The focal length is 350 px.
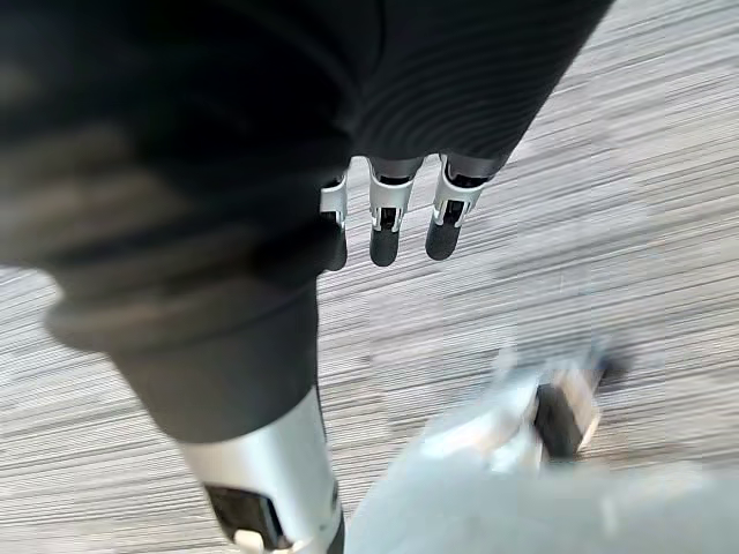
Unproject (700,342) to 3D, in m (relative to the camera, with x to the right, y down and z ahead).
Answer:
(0.452, 0.069, 0.466)

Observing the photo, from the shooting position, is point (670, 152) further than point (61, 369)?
No

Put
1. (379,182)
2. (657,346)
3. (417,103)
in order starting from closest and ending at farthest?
(417,103)
(379,182)
(657,346)

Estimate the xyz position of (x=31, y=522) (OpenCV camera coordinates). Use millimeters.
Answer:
(-708, 495, 726)

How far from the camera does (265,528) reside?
0.222 ft

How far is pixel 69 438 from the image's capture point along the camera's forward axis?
0.739 metres

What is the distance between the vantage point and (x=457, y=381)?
541mm

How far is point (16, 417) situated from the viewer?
791mm

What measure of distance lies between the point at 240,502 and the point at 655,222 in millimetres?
650

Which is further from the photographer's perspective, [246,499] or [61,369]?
[61,369]

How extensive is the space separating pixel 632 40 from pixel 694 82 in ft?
0.387

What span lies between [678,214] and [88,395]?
1122 mm

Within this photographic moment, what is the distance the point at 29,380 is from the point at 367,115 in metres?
1.091

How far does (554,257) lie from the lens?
1.770 ft

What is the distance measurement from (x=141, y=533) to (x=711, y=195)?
110.2 cm

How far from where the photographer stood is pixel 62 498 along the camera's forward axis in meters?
0.716

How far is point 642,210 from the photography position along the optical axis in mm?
520

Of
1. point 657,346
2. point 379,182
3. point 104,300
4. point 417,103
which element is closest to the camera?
point 104,300

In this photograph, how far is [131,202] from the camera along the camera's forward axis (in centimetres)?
4.4

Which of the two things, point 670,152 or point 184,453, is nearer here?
point 184,453

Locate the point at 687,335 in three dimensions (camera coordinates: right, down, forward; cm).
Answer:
(43.9, 6.0, 47.2)

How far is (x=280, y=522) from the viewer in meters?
0.068

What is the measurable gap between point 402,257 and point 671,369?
1.333 feet
